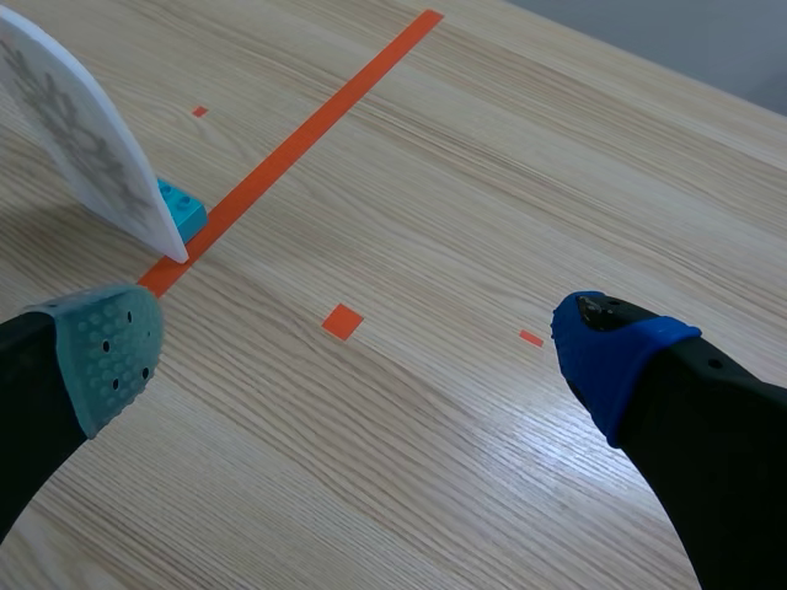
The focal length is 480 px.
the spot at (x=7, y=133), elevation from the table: 0.000 m
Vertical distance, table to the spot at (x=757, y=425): 0.220 m
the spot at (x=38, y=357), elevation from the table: 0.204 m
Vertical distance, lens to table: 0.279 m
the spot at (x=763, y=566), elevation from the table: 0.212 m
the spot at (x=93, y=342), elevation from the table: 0.197 m
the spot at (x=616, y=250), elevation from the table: 0.000 m
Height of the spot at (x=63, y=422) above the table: 0.194 m
